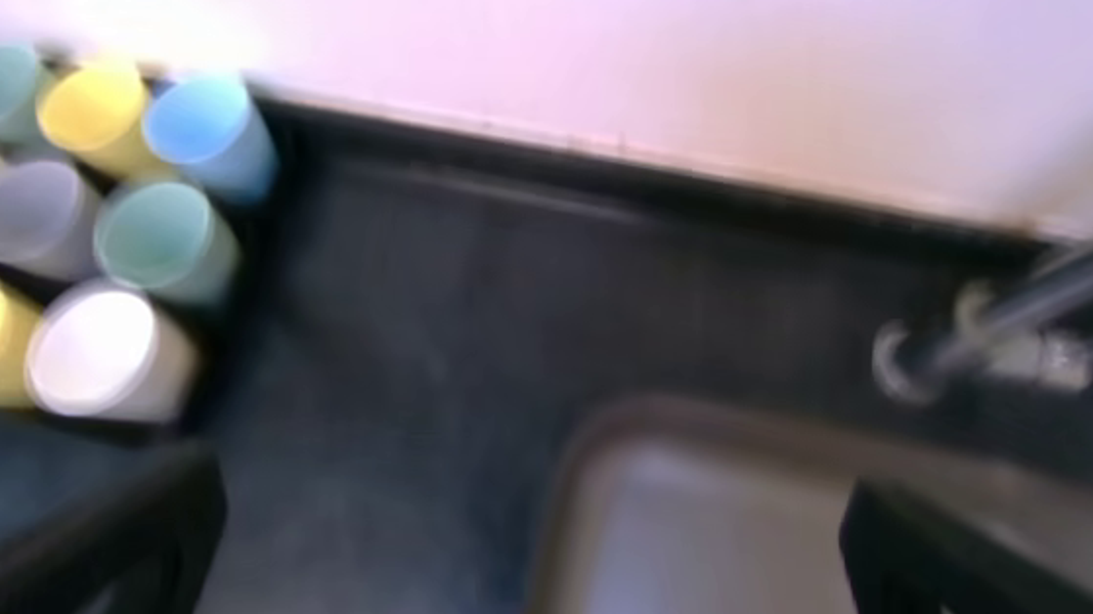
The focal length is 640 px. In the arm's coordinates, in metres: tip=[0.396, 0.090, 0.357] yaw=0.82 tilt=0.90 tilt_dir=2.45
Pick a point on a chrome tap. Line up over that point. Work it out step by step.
Chrome tap: pixel (996, 335)
Where the gripper would land: (571, 533)
Gap right in the picture ~ 0.233 m
Gap up in the picture ~ 0.102 m
Picture right, in the arm's axes = (cos(yaw), sin(yaw)) = (cos(0.82), sin(0.82)) = (0.682, 0.731)
Picture up, in the arm's axes = (-sin(yaw), cos(yaw)) = (-0.731, 0.682)
Move = gap right * picture right + gap up * picture up = 0.233 * (0.682, 0.731) + 0.102 * (-0.731, 0.682) = (0.084, 0.240) m
Goal = tip + move = (0.396, 0.090) + (0.084, 0.240) = (0.480, 0.330) m
Distance to move = sqrt(0.084**2 + 0.240**2) = 0.254 m
Lined up before moving (within 0.02 m)? 0.254 >= 0.02, so no
